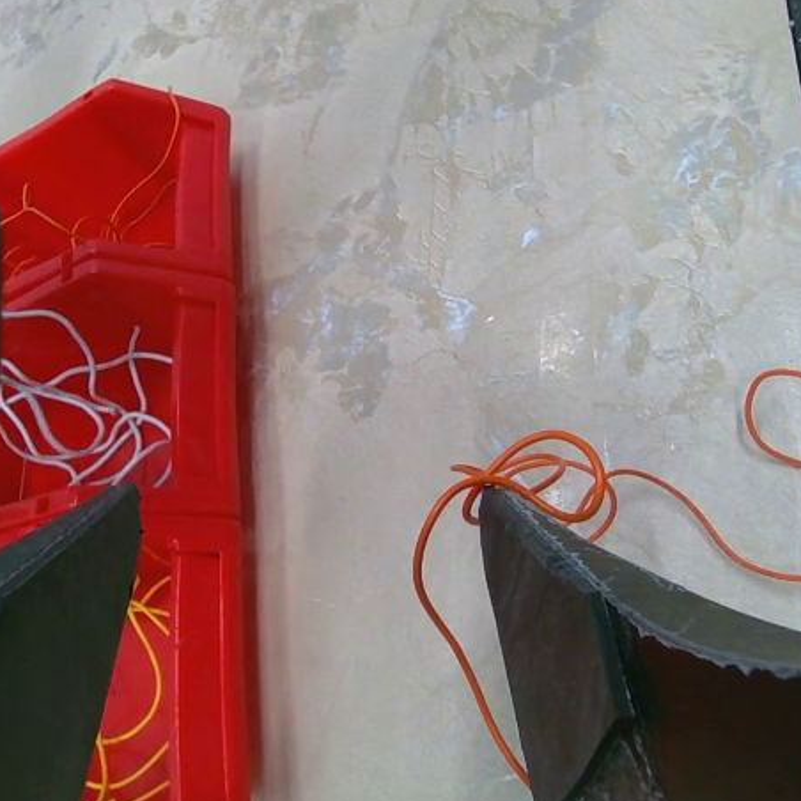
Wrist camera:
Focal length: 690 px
Input: What's the approach-axis offset to the two-compartment red bin at pixel (147, 146) from the fingertips? I need it in m. No need to be exact.
Output: 0.29
Input: How far does the two-compartment red bin at pixel (147, 146) sit to either side of the jaws? I need it in m. No need to be exact.
Output: left by 0.10
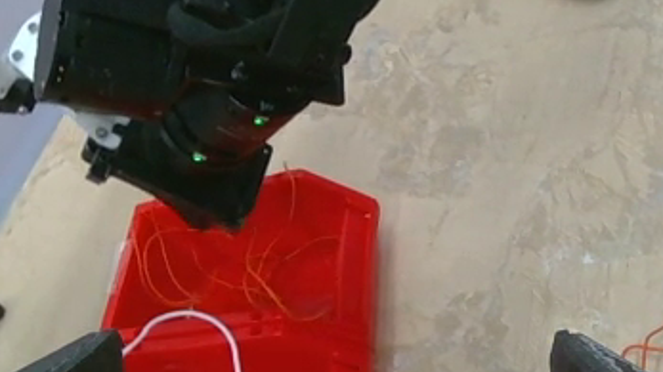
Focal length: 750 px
Input: What's the approach-axis offset to the two-compartment red bin at pixel (289, 283) from the fingertips? I need it in m. No need to be exact.
Output: 0.27
Input: How far does the two-compartment red bin at pixel (289, 283) sit to either side of the jaws? I need it in m. No need to be exact.
Output: left by 0.06
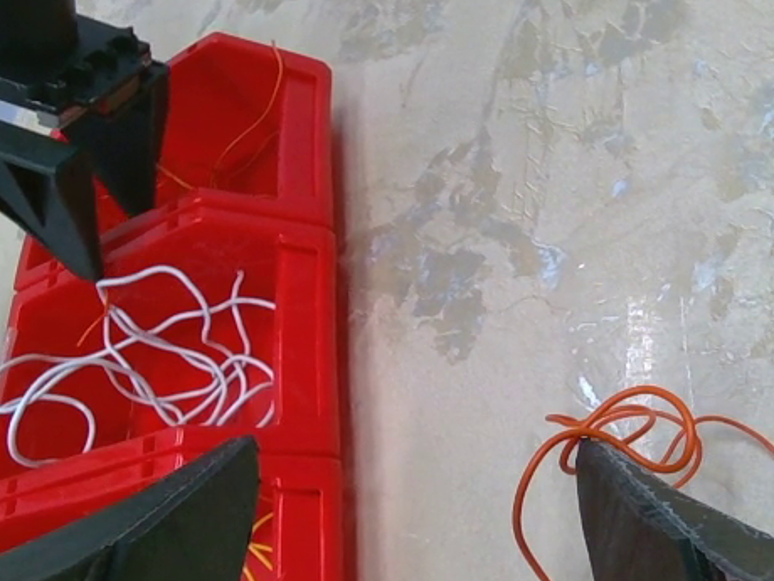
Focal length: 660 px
Input: What's the approach-axis offset to the two-compartment red bin at pixel (211, 216) from the fingertips? I need it in m. No need to be exact.
Output: 0.17
Input: How far does the two-compartment red bin at pixel (211, 216) sit to either side of the jaws? I need it in m. No need to be exact.
Output: left by 0.10
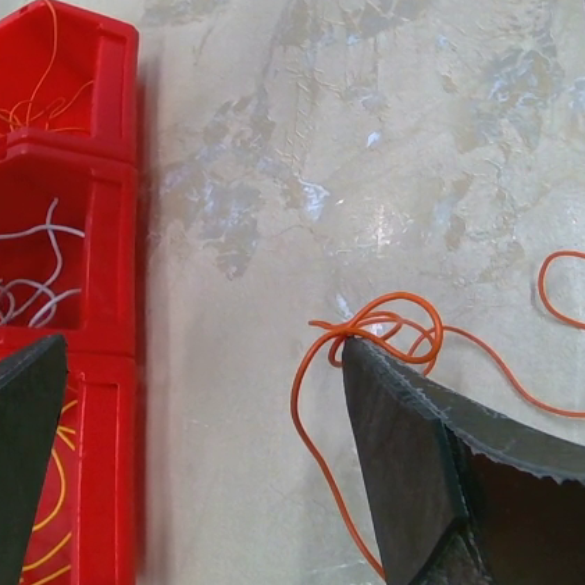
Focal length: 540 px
Input: What's the approach-axis offset to the two-compartment red bin at pixel (36, 91) from the fingertips? I need it in m. No need to be exact.
Output: 0.29
Input: How far does the two-compartment red bin at pixel (36, 91) sit to either side of the jaws? I need it in m. No need to be exact.
Output: left by 0.14
